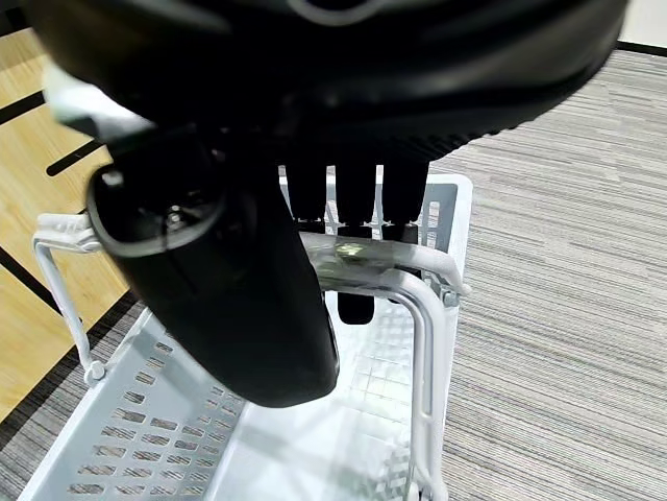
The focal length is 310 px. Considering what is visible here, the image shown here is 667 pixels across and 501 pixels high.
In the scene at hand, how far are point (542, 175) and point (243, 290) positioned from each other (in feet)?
4.15

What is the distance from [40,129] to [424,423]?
2.101ft

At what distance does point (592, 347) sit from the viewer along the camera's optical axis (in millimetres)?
641

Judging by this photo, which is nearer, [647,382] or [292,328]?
[292,328]

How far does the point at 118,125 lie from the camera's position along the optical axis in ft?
0.17

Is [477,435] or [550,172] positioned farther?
[550,172]

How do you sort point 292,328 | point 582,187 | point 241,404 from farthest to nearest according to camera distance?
1. point 582,187
2. point 241,404
3. point 292,328

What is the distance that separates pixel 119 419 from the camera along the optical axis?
258 mm

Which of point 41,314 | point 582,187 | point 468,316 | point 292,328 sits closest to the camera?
point 292,328

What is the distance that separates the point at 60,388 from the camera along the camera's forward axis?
1.989 ft

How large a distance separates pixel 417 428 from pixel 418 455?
0.01 m

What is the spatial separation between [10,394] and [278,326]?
71.1 cm

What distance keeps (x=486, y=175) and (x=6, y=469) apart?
1405mm

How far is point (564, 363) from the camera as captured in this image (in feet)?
2.04

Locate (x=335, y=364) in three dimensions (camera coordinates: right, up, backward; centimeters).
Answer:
(0.1, -3.5, -10.7)

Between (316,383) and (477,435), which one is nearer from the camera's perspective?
(316,383)

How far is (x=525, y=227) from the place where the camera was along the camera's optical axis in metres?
0.90

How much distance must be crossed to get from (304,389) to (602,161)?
1.43 metres

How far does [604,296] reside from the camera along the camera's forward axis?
72.2 cm

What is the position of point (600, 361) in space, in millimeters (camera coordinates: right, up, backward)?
(531, -199, -618)

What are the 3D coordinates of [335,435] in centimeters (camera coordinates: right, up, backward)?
(0.4, -20.8, -37.3)

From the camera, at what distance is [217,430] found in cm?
34.3

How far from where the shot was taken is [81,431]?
0.23 meters
